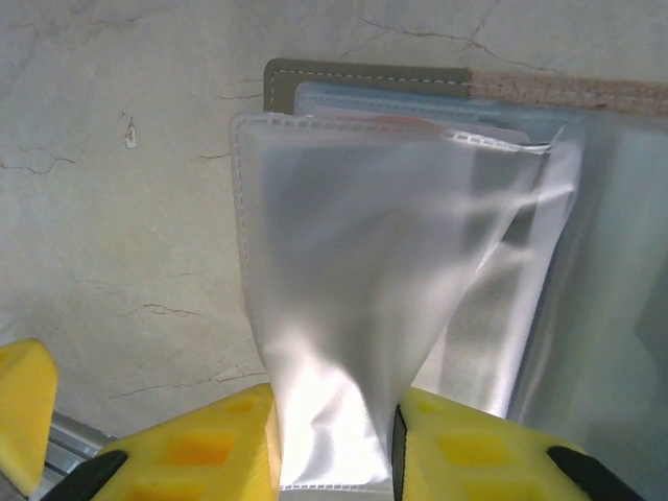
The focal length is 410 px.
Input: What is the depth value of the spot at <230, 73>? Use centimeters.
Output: 12.4 cm.
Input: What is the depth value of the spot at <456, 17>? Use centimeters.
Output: 9.4 cm.
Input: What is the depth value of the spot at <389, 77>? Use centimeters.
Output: 10.4 cm.
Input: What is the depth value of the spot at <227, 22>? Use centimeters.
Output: 11.8 cm.
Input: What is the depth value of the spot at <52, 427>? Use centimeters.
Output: 25.7 cm.
